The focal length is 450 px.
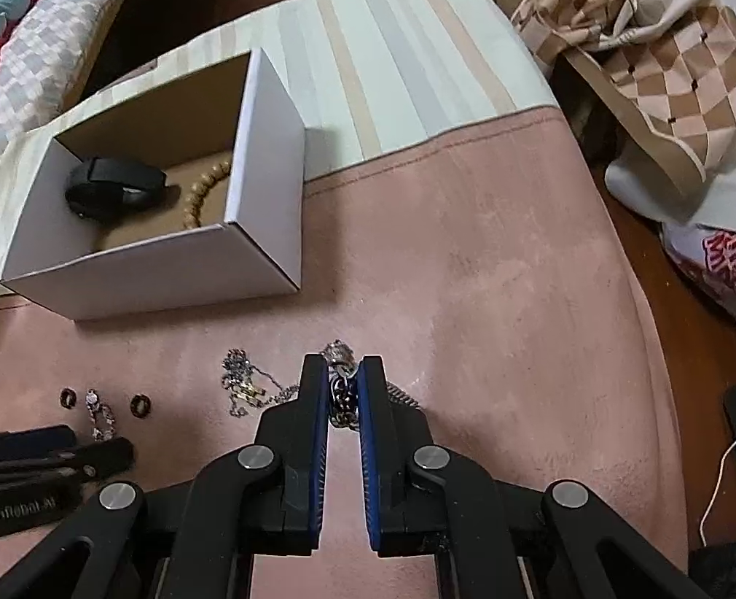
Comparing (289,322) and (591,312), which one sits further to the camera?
(289,322)

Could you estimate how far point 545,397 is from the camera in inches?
7.07

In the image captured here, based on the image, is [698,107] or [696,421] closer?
[698,107]

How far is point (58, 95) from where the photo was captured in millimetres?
515

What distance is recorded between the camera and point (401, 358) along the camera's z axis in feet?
0.666

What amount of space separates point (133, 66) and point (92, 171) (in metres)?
1.383

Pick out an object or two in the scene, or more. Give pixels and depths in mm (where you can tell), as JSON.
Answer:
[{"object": "pink cloth", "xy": [491, 306], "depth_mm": 201}, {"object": "box", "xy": [170, 263], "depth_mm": 190}, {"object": "striped cloth", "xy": [382, 51], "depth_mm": 283}, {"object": "twisted chain bracelet", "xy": [343, 401]}]

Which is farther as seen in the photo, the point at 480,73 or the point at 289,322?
the point at 480,73

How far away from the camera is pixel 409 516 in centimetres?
6.8

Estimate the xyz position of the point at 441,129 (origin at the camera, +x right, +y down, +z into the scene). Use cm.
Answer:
(4.4, -9.7, 24.4)

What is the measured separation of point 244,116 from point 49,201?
172 millimetres

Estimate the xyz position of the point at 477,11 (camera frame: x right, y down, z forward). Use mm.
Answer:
(83, -204, 269)

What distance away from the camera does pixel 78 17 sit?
58.0cm

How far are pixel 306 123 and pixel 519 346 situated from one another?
7.53 inches

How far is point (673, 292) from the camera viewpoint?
22.52 inches

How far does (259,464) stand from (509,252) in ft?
0.545

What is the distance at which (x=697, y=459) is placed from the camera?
1.582ft

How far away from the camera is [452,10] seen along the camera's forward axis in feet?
0.901
